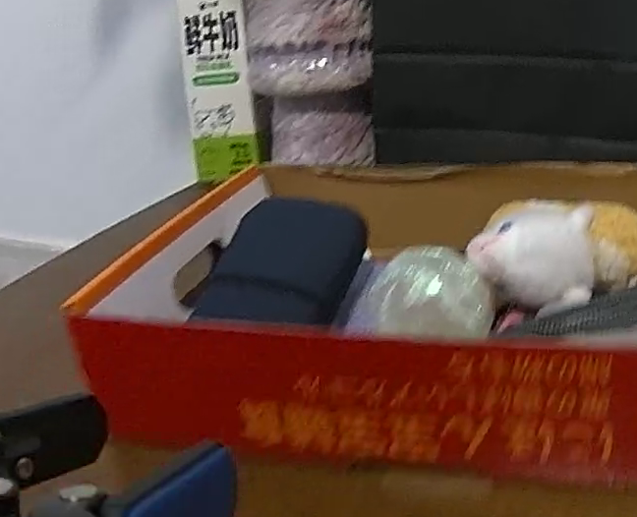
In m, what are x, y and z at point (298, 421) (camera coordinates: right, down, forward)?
(-0.009, 0.067, 0.298)

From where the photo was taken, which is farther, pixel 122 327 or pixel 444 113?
pixel 444 113

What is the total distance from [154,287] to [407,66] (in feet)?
1.03

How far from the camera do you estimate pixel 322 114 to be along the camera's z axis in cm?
65.7

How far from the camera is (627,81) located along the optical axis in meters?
0.50

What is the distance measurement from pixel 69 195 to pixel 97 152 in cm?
10.8

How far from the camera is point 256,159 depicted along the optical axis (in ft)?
2.42

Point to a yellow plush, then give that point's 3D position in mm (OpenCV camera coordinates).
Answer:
(628, 229), at (173, -17, 384)

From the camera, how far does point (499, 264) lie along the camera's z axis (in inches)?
13.36

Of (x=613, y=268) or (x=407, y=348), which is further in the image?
(x=613, y=268)

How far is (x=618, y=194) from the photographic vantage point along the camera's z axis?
0.43 metres

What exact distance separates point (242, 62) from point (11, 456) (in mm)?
589

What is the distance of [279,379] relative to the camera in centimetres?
29.0

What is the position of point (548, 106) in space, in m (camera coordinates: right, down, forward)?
(0.175, -0.120, 0.541)

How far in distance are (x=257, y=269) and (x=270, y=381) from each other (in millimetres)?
89

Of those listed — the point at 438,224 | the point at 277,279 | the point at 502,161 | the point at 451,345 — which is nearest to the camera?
the point at 451,345

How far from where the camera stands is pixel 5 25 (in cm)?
101.5

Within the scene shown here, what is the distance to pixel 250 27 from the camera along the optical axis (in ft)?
2.15

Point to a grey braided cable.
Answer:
(599, 314)
